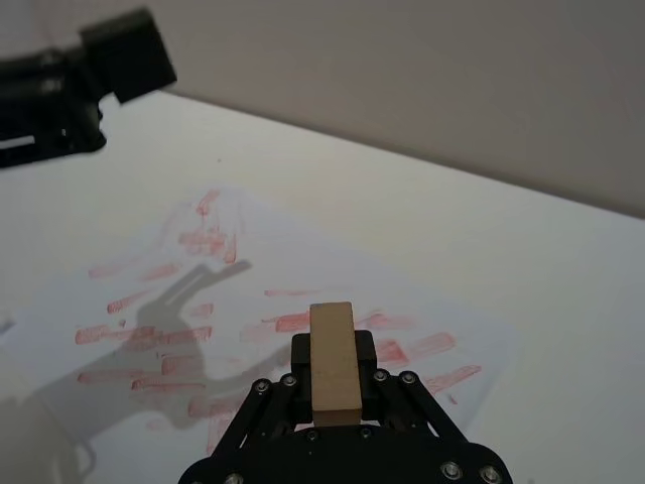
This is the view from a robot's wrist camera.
How far does the camera sit from the stamp at [334, 361] (centimeters)? Roughly is fine. Reply in plain English.
It's about 15 centimetres away.
How far does the camera sit from the spot at pixel [392, 71] (centimeters)? Roughly is fine. Reply in plain English.
It's about 36 centimetres away.
How far does the camera sit from the spot at pixel [94, 297] (centimeters)? Roughly is fine. Reply in plain English.
It's about 30 centimetres away.
How far does the camera sit from the spot at pixel [57, 36] (centimeters)? Roughly is fine. Reply in plain English.
It's about 61 centimetres away.
How far does the camera sit from the spot at pixel [358, 89] (centimeters)? Roughly is fine. Reply in plain English.
It's about 40 centimetres away.
How far does the camera sit from the spot at pixel [500, 40] (centimeters)? Roughly is fine. Reply in plain English.
It's about 30 centimetres away.
What distance separates the spot at pixel [140, 318] from the camera (centimeters)? Roughly is fine. Reply in plain English.
I'd say 28 centimetres.
